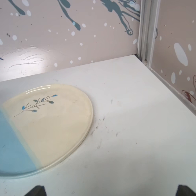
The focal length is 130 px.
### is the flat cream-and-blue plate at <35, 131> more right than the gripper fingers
no

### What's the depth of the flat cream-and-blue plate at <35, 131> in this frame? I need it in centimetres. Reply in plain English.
From the look of it, the flat cream-and-blue plate at <35, 131> is 23.9 cm from the camera.

